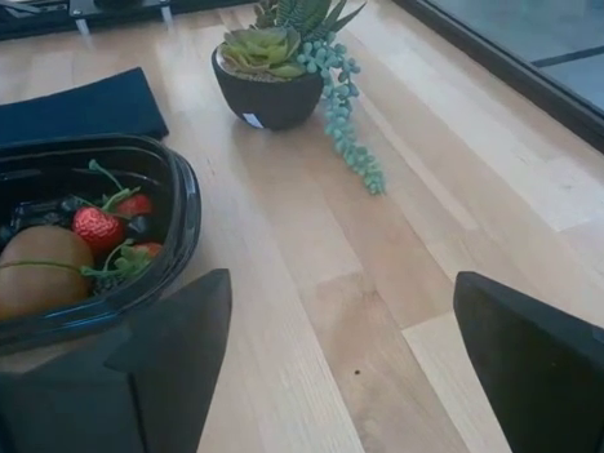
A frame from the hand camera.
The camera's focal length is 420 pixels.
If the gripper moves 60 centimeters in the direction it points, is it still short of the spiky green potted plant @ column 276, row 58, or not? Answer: no
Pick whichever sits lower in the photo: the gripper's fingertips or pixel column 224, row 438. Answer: pixel column 224, row 438
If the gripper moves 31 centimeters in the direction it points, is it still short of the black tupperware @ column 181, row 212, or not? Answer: no
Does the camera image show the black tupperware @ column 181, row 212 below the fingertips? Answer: no
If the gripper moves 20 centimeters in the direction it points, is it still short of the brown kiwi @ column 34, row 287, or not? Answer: no
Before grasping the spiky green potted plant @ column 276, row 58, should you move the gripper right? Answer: no
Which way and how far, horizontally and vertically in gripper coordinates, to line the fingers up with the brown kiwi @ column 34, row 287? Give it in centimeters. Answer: left 15.1 centimeters, down 4.8 centimeters
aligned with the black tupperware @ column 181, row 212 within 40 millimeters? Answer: no
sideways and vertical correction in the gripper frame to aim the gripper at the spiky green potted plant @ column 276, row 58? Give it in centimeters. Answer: left 3.0 centimeters, up 6.7 centimeters
